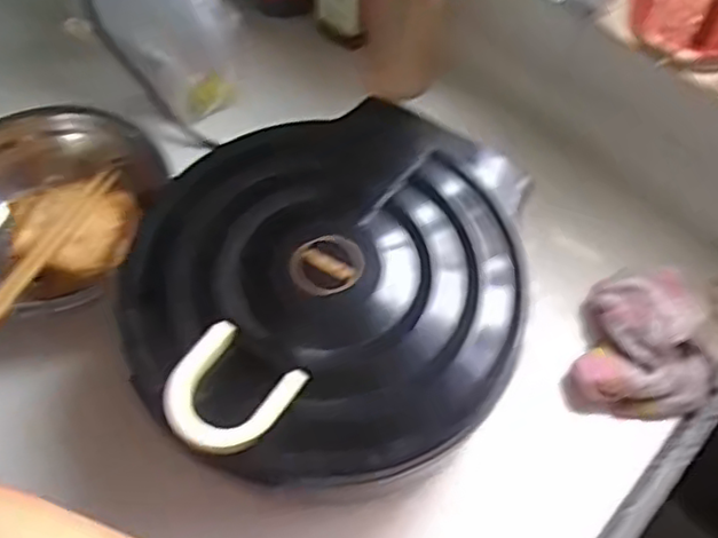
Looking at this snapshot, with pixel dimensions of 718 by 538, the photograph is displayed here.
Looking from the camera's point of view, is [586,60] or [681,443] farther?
[586,60]

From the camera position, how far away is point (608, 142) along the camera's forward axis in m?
0.869

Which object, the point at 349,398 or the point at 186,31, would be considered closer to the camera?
the point at 349,398

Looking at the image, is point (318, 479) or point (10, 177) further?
point (10, 177)

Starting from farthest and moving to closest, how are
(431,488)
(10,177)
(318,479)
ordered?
1. (10,177)
2. (431,488)
3. (318,479)

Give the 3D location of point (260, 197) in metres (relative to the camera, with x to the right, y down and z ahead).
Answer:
(-0.076, -0.055, 0.584)

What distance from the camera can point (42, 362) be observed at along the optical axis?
0.654 metres

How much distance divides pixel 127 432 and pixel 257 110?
373 mm

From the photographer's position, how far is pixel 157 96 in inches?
31.91

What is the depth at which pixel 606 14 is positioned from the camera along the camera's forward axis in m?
0.685

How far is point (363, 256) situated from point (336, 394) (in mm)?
103

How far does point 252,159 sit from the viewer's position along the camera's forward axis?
0.604m

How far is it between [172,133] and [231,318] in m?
0.349

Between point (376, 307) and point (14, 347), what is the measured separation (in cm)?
33.7

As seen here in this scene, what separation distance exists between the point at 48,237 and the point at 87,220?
1.44 inches

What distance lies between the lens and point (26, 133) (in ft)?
2.404

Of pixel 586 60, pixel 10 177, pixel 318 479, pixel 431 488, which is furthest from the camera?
pixel 586 60

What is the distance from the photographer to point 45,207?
2.312 feet

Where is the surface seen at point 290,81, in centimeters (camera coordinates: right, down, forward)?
(-7.6, -20.8, 83.6)

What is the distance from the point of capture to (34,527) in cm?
35.2

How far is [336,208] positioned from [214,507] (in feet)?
0.818

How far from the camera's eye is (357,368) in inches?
20.18

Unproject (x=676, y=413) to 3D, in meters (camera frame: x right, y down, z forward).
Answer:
(0.267, 0.122, 0.624)
